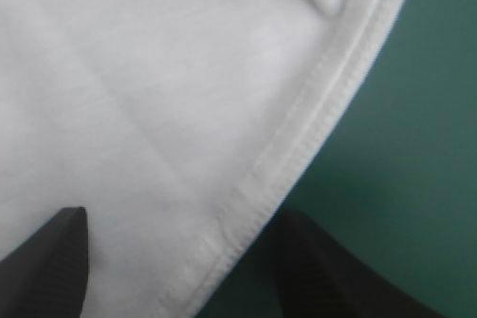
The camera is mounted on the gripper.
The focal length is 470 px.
Work out how far left or right the stitched hem @ 292,152 is from the claw.
1: 2.6 centimeters to the left
2: 2.6 centimeters to the right
Answer:
2
Find how much the stitched hem @ 292,152 is above or below the end effector axis, per the wrist camera.
1: 2.6 centimeters down
2: 2.6 centimeters up
Answer:
2
